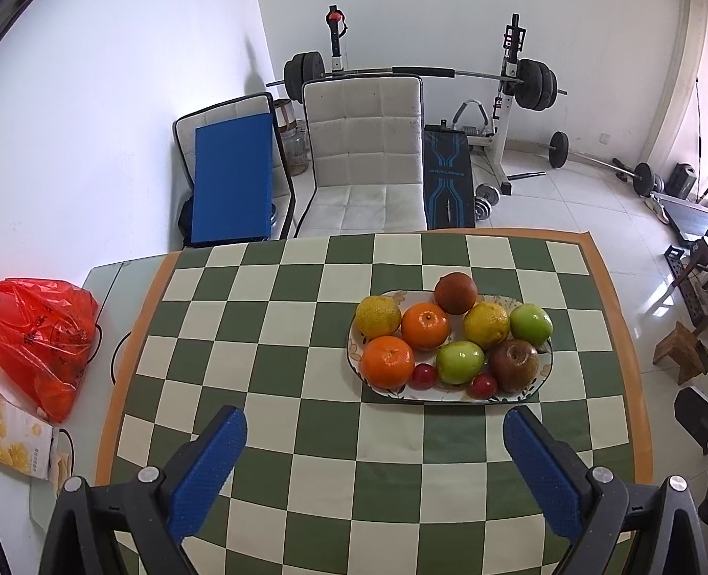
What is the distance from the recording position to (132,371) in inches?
16.90

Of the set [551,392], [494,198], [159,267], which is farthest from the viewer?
[494,198]

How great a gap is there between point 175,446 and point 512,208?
5.959ft

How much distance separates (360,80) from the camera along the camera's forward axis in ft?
2.76

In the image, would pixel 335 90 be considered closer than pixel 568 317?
No

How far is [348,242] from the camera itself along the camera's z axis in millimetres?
534

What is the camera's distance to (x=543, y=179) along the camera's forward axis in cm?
174.9

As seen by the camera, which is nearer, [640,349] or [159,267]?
[159,267]

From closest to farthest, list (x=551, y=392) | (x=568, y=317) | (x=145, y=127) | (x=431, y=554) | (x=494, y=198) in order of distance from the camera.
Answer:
(x=431, y=554), (x=551, y=392), (x=568, y=317), (x=145, y=127), (x=494, y=198)

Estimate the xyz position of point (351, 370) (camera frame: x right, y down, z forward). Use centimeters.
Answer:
(-0.3, 10.7, 39.7)

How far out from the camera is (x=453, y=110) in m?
1.80

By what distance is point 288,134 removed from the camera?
1.81 meters

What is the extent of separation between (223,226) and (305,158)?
1258 millimetres

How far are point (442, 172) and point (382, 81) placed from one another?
0.79 meters

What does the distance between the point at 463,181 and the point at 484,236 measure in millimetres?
1128

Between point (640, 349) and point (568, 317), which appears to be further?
point (640, 349)

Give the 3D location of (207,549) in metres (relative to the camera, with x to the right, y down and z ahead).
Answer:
(-0.198, 0.327, 0.263)

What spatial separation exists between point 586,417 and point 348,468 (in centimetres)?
32.3

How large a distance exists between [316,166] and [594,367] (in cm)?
103.5

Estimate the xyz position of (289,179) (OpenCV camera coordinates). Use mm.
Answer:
(-244, -410, 1119)

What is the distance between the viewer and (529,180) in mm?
1740

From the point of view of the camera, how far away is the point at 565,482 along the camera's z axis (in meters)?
0.06

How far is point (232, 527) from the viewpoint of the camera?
284 mm
